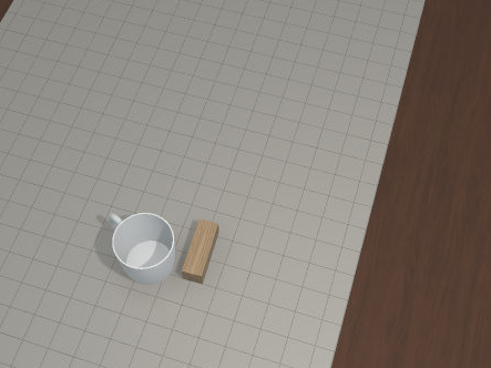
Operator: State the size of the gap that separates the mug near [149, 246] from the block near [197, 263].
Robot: Around 16 mm.
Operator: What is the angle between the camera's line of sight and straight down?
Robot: Around 30 deg.
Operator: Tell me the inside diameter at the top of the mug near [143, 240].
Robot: Around 88 mm.
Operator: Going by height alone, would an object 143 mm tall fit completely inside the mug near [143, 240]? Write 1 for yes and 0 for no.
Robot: 0
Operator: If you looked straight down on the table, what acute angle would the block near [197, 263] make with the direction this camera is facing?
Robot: Around 13 deg.
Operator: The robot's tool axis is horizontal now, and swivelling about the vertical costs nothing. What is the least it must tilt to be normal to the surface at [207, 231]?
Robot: Around 89 deg.
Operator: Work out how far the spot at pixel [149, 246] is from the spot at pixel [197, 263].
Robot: Around 96 mm.
